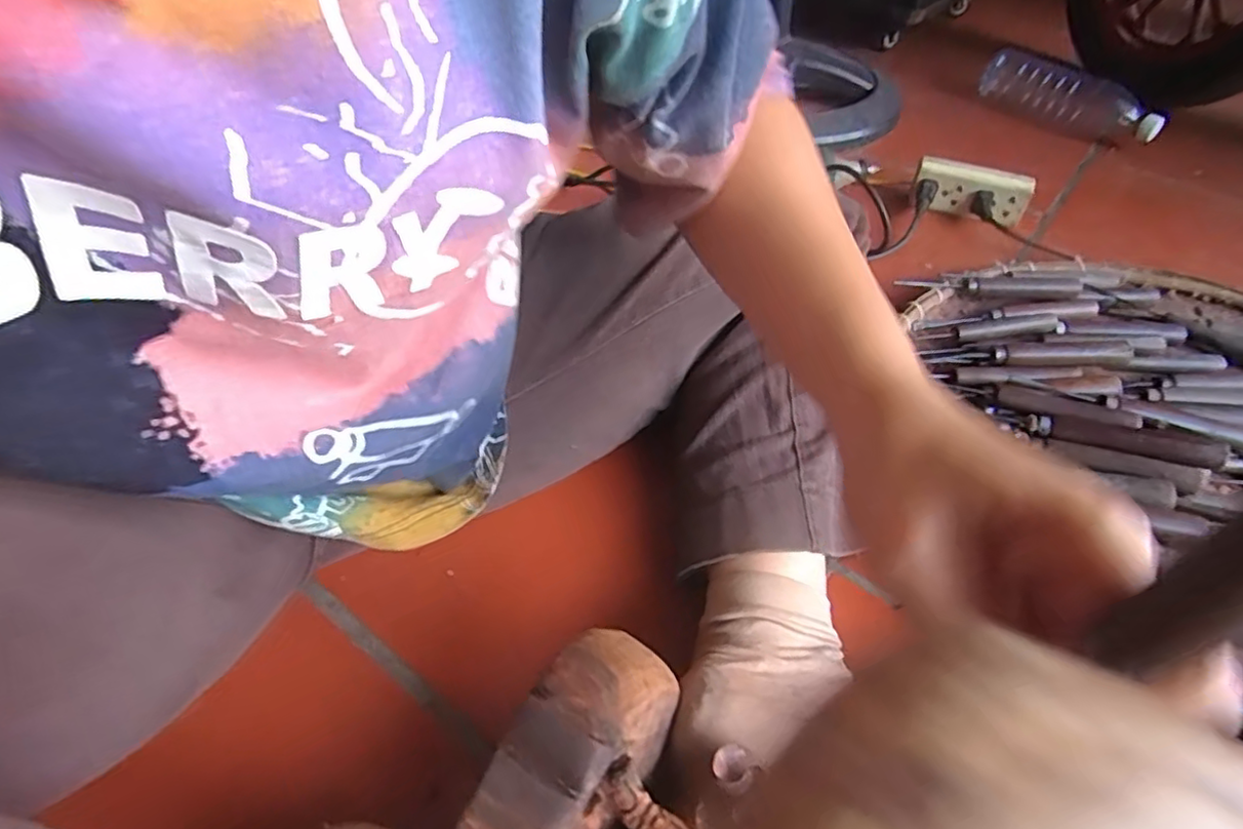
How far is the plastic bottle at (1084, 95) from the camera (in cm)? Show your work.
Edge pixels: (986, 64), (1155, 138)
Actual span ≈ 28.4 cm
Apparent span = √((1155 − 986)² + (138 − 64)²) = 184 px
Focal length ≈ 630 px
Depth = focal length × actual span ÷ apparent span = 630 × 28.4 ÷ 184 = 97.2 cm
